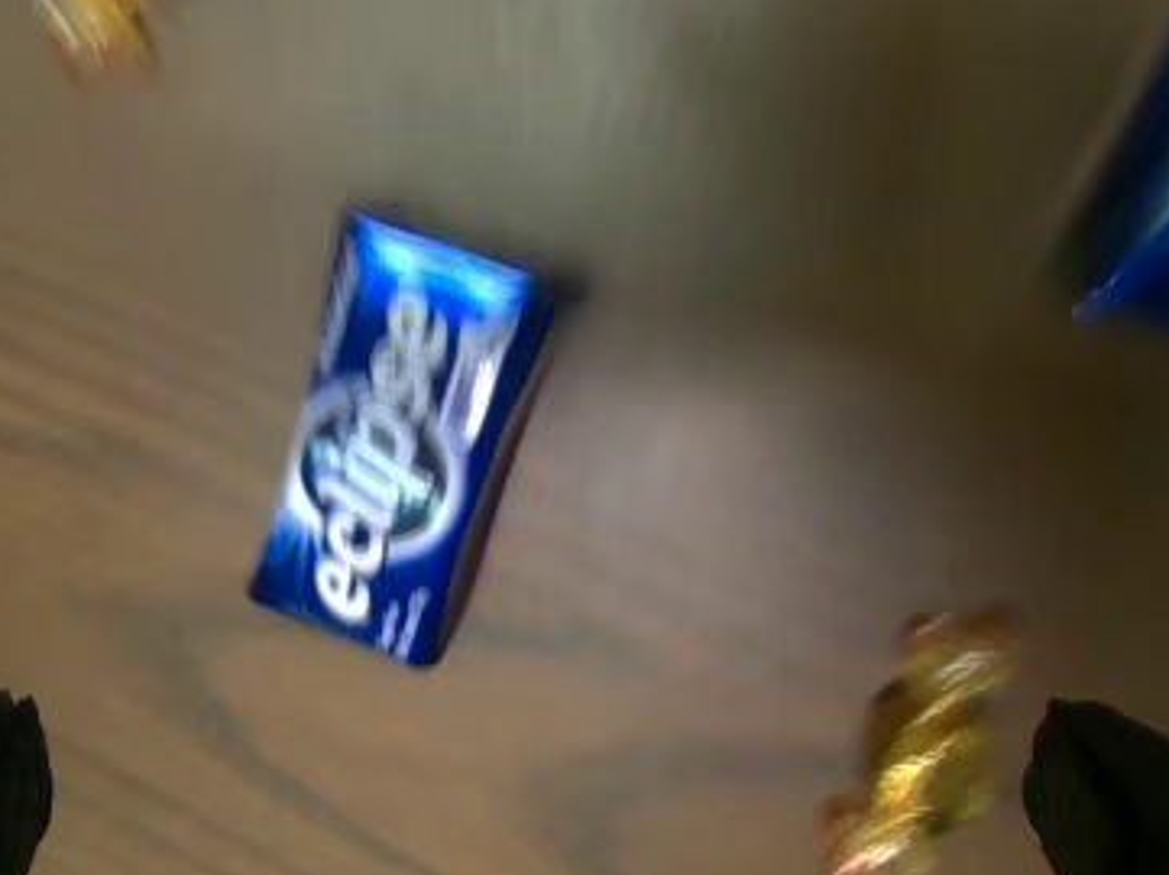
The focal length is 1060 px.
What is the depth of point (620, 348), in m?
0.193
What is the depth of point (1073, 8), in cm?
16.5
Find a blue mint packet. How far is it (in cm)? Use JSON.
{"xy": [435, 315], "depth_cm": 17.4}
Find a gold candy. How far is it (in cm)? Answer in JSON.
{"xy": [924, 798], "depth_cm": 18.7}
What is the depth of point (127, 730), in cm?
23.6
